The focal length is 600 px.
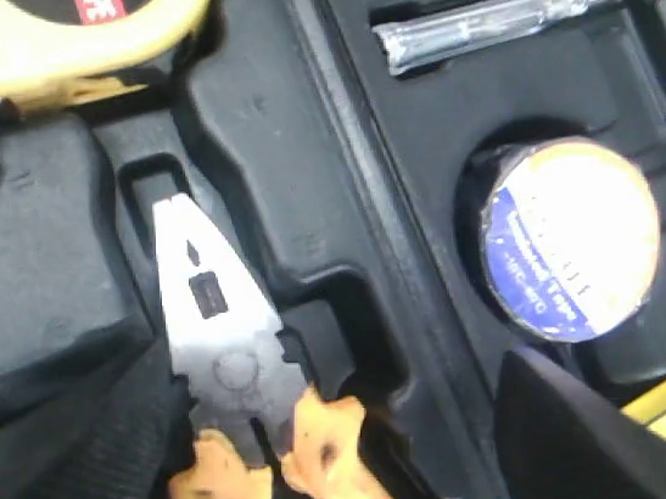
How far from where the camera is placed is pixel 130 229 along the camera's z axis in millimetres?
141

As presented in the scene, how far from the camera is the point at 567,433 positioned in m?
0.09

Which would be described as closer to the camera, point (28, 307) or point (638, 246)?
point (28, 307)

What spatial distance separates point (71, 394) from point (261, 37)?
88mm

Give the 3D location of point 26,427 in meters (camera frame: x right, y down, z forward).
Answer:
(-0.041, 0.024, 0.081)

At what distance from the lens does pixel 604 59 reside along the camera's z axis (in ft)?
0.63

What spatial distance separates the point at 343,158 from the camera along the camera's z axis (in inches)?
5.50

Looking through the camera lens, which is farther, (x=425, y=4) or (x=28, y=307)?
(x=425, y=4)

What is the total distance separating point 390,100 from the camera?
14.9 cm

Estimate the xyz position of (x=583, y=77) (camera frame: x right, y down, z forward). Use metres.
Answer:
(0.070, -0.049, 0.171)

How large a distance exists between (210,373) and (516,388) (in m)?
0.07

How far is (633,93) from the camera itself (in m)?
0.20

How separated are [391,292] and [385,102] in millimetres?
47

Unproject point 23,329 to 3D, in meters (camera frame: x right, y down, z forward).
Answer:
(-0.060, 0.015, 0.116)

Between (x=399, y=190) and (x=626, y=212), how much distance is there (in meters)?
0.06

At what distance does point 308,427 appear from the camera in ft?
0.46

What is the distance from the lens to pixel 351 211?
138 millimetres

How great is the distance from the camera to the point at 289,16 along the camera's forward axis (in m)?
0.14

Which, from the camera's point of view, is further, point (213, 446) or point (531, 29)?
point (531, 29)
